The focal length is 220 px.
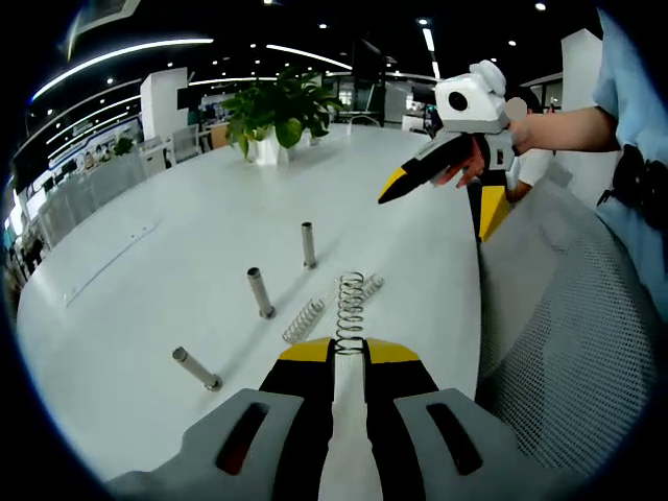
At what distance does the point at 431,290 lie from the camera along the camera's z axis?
238 mm

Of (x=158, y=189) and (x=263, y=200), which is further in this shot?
(x=158, y=189)

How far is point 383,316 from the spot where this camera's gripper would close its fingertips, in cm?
10.3

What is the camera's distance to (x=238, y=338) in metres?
0.182

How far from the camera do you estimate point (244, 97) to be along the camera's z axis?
1.732 feet

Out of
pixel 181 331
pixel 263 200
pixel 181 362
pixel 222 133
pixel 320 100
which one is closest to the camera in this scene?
pixel 181 362

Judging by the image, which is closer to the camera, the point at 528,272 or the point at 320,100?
the point at 528,272

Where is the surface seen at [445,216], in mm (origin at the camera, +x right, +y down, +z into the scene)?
(195, -52, 386)

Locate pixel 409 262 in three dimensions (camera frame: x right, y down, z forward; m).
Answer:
(0.088, 0.024, 0.279)

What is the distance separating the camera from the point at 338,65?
4661mm

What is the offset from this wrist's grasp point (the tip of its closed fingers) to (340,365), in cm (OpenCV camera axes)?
(-0.5, 4.5, 5.3)

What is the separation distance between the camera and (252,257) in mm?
281

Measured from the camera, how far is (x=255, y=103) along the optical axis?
471 mm

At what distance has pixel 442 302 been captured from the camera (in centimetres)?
22.3

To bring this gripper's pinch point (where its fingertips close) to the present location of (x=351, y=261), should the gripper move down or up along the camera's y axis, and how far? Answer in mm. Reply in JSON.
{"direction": "up", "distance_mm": 37}

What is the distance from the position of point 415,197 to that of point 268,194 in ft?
1.032

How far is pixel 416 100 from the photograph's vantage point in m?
4.301

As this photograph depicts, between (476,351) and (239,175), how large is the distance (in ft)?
2.154

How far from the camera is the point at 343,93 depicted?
197.01 inches

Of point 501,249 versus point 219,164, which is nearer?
point 501,249

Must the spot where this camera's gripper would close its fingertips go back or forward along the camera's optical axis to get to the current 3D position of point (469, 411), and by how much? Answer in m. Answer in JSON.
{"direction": "back", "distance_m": 0.070}

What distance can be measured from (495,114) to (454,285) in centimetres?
20.6

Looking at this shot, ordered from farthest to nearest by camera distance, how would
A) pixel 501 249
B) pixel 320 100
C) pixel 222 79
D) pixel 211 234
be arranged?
pixel 222 79
pixel 320 100
pixel 211 234
pixel 501 249

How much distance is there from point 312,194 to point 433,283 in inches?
11.83

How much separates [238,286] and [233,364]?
0.100 metres

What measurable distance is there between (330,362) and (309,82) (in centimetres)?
66.7

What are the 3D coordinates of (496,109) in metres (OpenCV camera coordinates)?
(0.162, -0.142, 0.157)
